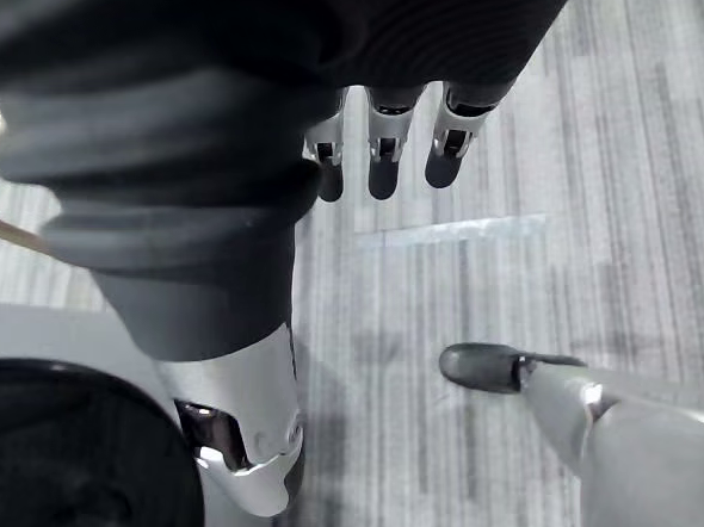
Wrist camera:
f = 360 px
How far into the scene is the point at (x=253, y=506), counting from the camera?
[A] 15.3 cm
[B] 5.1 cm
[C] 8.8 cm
[C] 8.8 cm

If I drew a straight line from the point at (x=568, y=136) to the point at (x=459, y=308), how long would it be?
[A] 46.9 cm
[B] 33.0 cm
[B] 33.0 cm

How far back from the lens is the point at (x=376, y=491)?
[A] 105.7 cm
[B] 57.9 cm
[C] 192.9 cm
[B] 57.9 cm

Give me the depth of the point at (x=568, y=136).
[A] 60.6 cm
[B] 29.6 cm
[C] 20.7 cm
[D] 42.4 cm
[A] 60.6 cm

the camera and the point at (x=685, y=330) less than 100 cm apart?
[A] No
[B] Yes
[B] Yes

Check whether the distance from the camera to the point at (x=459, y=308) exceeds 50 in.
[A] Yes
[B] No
[B] No

